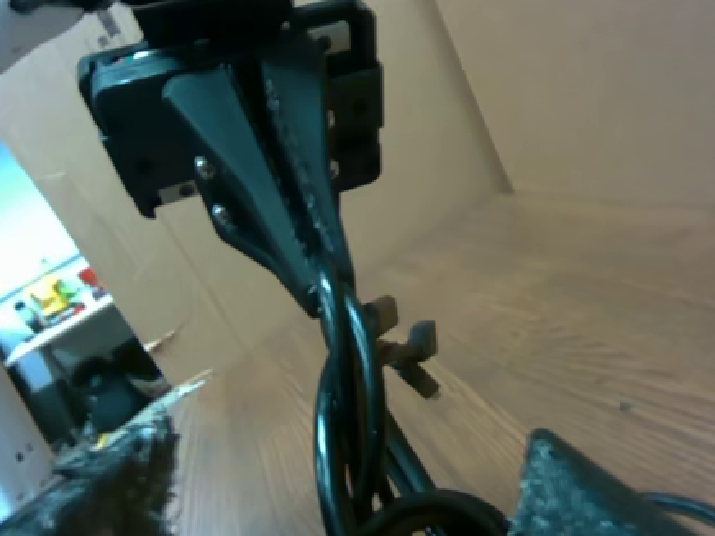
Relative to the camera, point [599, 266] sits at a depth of 668 millimetres.
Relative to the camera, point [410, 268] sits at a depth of 996 millimetres.
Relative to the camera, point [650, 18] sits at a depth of 601 millimetres.
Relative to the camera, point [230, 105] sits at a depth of 152 millimetres.
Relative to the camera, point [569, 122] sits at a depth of 823 millimetres.
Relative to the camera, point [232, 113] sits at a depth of 152 millimetres.
